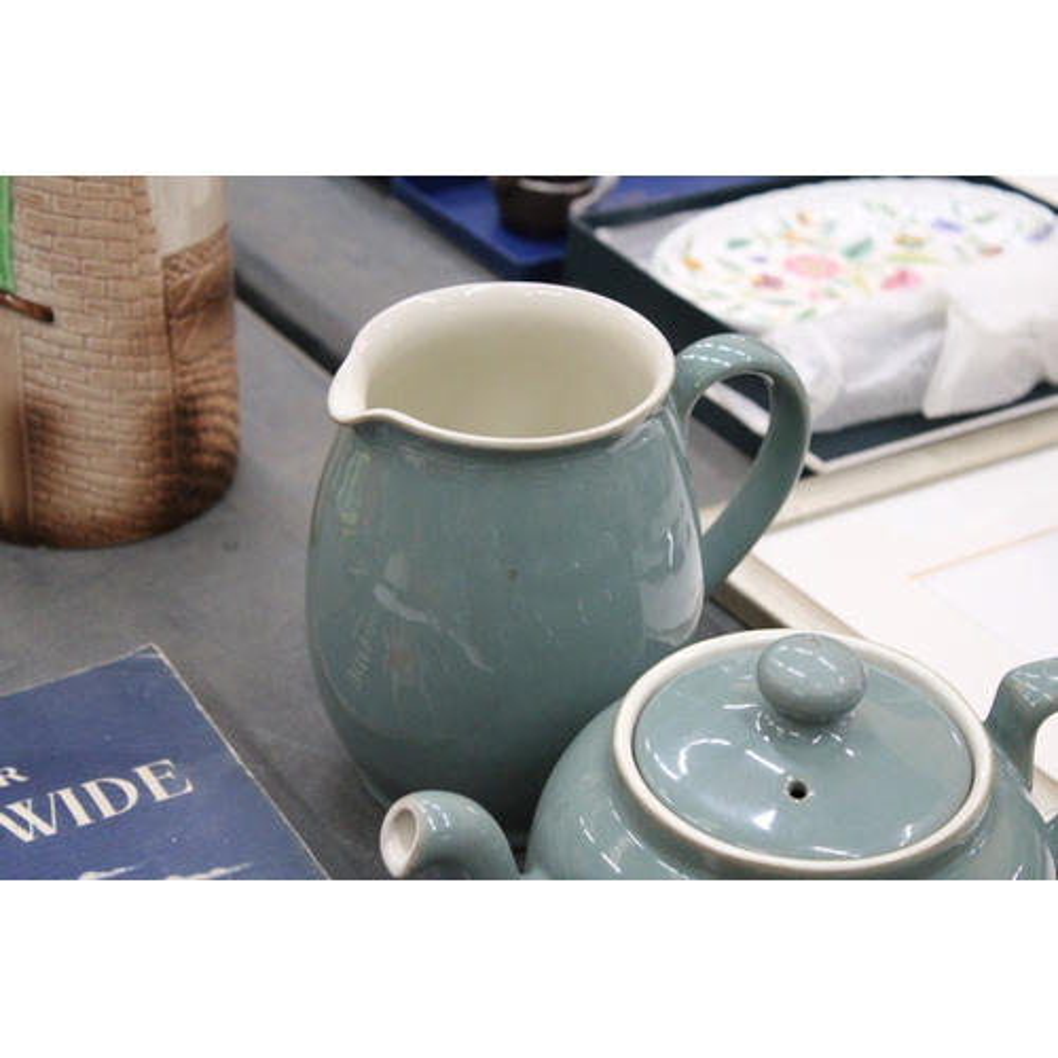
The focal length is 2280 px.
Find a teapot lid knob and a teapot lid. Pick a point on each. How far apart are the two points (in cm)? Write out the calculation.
Teapot lid knob: at (811, 678), depth ≈ 59.7 cm
Teapot lid: at (805, 750), depth ≈ 60.3 cm
Gap in the image plane ≈ 1.9 cm
Depth gap = 60.3 − 59.7 = 0.6 cm
Distance = √(gap in the image plane² + depth gap²) = √(1.9² + 0.6²) = 2.0 cm
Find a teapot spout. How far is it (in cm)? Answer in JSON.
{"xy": [445, 838], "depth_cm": 59.6}
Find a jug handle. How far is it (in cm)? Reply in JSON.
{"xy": [771, 453], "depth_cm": 76.2}
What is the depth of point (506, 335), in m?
0.74
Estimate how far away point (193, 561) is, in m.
0.87
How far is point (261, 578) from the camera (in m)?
0.86
